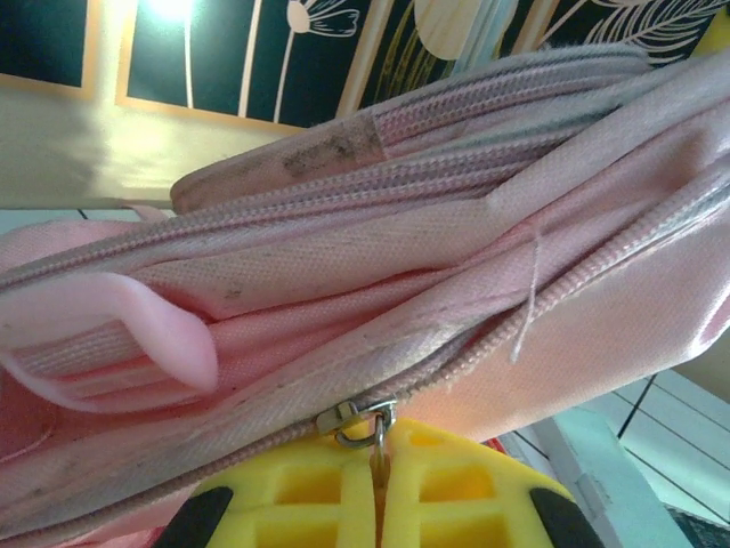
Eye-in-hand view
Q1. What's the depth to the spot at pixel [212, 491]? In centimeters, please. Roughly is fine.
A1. ~6 cm

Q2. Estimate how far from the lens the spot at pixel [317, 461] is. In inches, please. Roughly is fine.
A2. ~3 in

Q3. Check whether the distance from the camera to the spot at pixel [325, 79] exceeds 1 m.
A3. no

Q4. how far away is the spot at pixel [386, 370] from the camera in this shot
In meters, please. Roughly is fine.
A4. ~0.08 m

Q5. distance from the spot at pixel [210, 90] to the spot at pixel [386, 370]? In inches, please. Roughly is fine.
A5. ~21 in

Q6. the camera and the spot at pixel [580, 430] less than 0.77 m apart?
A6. yes

